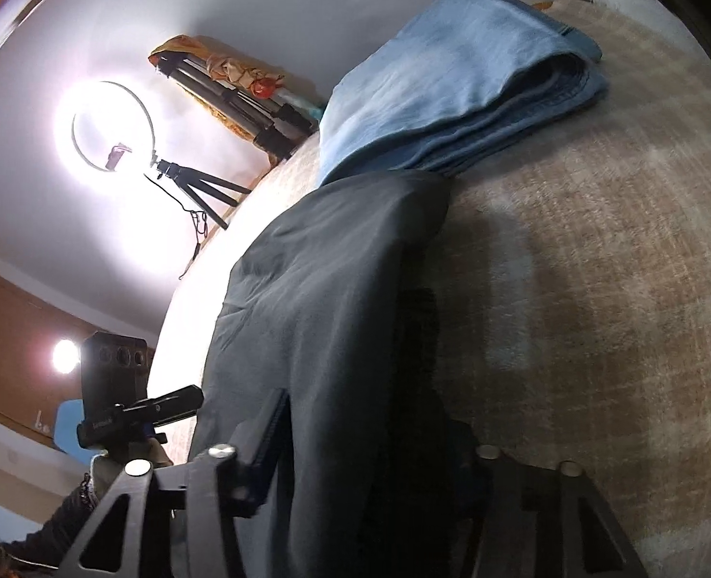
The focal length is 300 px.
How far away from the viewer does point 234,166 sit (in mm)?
555

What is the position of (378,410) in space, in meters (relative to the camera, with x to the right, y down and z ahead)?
(0.006, 0.033, 0.077)

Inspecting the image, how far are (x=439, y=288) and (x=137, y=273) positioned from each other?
48.51 inches

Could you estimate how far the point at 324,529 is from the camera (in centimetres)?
5.8

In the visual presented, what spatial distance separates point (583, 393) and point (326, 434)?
0.262 ft

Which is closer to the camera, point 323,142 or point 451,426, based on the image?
point 451,426

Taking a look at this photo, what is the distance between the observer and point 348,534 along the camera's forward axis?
58mm

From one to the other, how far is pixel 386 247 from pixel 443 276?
0.146 feet

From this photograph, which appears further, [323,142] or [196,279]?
[196,279]

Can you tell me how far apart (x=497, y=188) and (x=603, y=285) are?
71mm

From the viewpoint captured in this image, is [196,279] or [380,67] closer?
[380,67]

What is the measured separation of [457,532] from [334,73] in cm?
53.2

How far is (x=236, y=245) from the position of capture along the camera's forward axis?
16.26 inches

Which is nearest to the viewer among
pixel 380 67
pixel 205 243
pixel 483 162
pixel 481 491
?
pixel 481 491

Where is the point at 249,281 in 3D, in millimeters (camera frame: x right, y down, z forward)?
(-83, -7, 226)

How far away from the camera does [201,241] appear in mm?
685

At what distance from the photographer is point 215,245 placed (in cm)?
55.2

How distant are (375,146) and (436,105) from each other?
45 mm

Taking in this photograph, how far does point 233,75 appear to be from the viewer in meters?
0.322

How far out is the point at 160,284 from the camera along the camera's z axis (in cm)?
102.2

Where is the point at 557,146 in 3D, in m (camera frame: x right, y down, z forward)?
(0.097, -0.072, 0.108)

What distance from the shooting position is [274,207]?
35.7 centimetres

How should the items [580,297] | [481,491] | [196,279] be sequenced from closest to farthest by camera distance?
1. [481,491]
2. [580,297]
3. [196,279]
